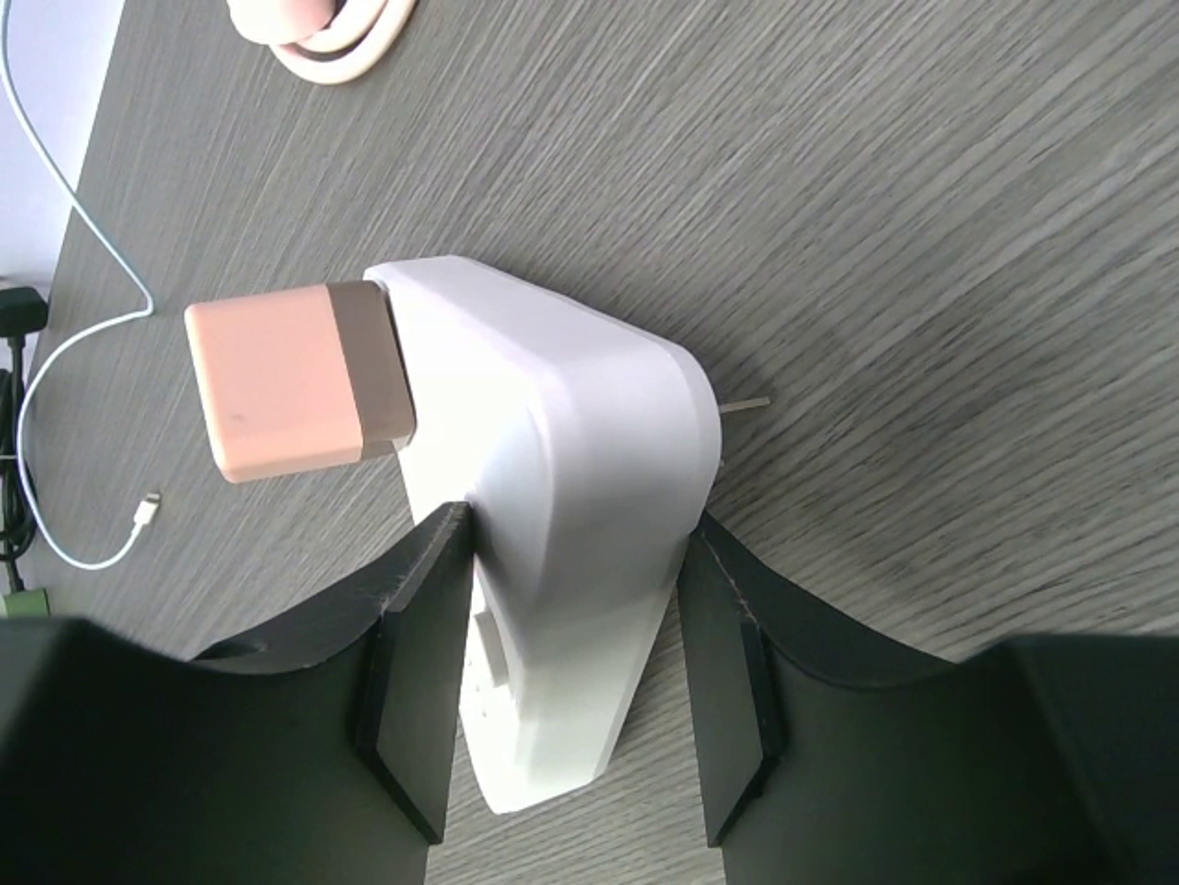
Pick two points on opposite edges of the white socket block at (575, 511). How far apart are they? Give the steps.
Physical size ≈ 10.4 cm
Opposite edges: (524, 282), (622, 721)
Size in pixels = √((622 - 524)² + (721 - 282)²) = 450 px
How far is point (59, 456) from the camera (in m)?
0.562
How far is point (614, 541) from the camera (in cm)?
12.0
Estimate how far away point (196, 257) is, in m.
0.364
